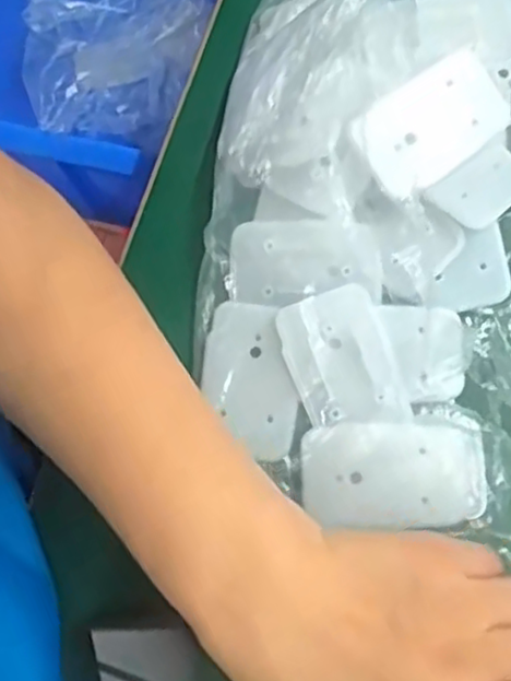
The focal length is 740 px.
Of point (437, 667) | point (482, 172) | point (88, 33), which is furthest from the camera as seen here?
point (88, 33)

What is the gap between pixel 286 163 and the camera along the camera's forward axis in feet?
1.088

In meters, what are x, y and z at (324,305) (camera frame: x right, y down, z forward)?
(0.031, -0.016, 0.324)

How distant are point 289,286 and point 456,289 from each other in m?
0.077

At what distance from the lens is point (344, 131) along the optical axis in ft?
1.065

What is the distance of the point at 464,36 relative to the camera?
0.329 meters

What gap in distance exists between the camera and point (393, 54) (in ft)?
1.093

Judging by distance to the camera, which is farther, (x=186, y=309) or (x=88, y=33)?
(x=88, y=33)

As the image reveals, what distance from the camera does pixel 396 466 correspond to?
0.311 m

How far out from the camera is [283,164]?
33.3 cm

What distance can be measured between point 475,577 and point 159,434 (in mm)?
124

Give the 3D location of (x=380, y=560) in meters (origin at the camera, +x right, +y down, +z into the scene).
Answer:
(0.044, 0.077, 0.257)

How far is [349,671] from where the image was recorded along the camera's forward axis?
0.244m

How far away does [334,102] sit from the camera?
1.076ft

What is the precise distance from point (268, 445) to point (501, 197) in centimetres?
15.2

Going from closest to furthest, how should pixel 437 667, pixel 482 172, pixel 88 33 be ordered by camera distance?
pixel 437 667 < pixel 482 172 < pixel 88 33

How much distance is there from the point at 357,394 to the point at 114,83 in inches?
17.42

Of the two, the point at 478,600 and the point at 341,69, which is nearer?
the point at 478,600

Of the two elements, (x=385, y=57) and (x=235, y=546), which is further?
(x=385, y=57)

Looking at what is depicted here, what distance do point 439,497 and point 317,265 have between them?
11.5 centimetres

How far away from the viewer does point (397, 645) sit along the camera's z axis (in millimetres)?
248

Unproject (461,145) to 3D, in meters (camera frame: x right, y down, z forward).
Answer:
(0.093, -0.088, 0.325)

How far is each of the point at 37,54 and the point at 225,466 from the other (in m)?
0.480
